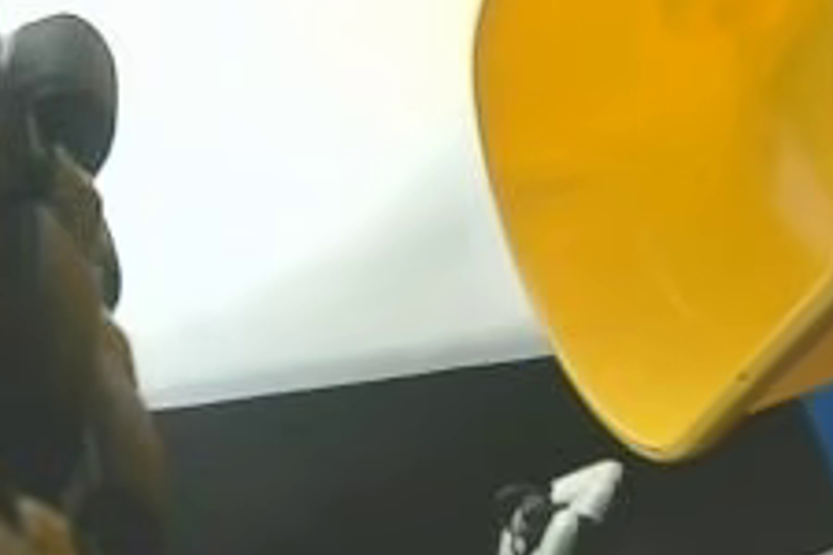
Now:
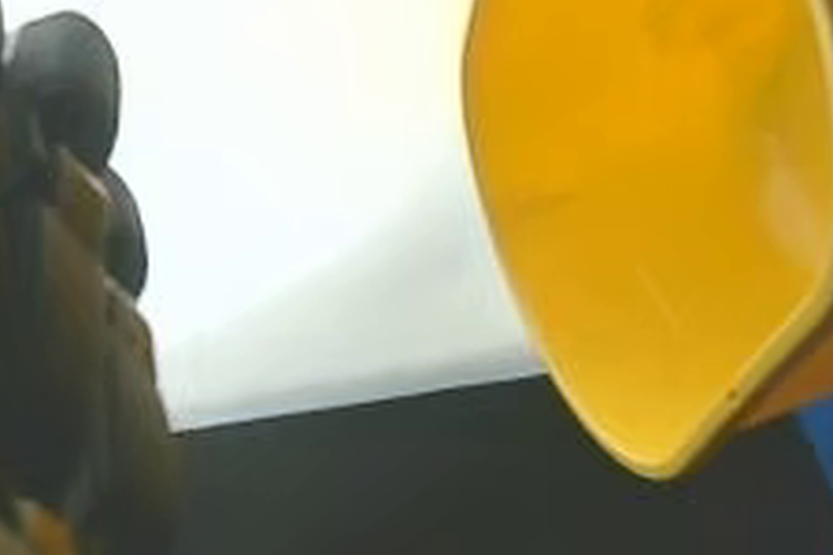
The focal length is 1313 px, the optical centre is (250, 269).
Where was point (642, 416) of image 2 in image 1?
[649, 398]
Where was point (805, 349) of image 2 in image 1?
[819, 333]
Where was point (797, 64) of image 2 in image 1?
[812, 49]
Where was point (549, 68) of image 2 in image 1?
[562, 49]
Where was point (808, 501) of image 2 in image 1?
[812, 489]
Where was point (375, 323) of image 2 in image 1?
[380, 305]
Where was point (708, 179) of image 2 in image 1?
[720, 163]
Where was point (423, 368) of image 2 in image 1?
[427, 350]
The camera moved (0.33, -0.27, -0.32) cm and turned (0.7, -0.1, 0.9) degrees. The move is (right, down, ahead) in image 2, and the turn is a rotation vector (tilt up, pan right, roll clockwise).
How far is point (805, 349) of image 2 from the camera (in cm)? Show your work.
In image 1: (819, 333)
Lens distortion: too large to triangulate
Depth ≈ 31.5 cm
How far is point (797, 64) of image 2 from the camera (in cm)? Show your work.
In image 1: (812, 49)
Lens distortion: too large to triangulate
Depth ≈ 43.6 cm
